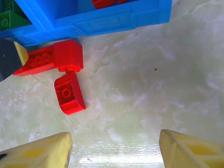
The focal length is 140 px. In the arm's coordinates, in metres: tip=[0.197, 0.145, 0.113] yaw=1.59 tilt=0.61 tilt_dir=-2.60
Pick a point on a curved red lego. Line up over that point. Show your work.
Curved red lego: at (70, 96)
Going straight down, the gripper lands at: (139, 115)
Gap right in the picture ≈ -0.097 m
Gap up in the picture ≈ 0.029 m
Picture right, in the arm's axes = (cos(yaw), sin(yaw)) = (cos(1.59), sin(1.59)) = (-0.019, 1.000)
Picture up, in the arm's axes = (-sin(yaw), cos(yaw)) = (-1.000, -0.019)
Move = gap right × picture right + gap up × picture up = -0.097 × (-0.019, 1.000) + 0.029 × (-1.000, -0.019) = (-0.027, -0.098) m
New position = tip + move = (0.197, 0.145) + (-0.027, -0.098) = (0.170, 0.047) m
Distance to move = √((-0.027)² + (-0.098)²) = 0.102 m
Already lined up (within 0.02 m)? 0.102 ≥ 0.02, so no
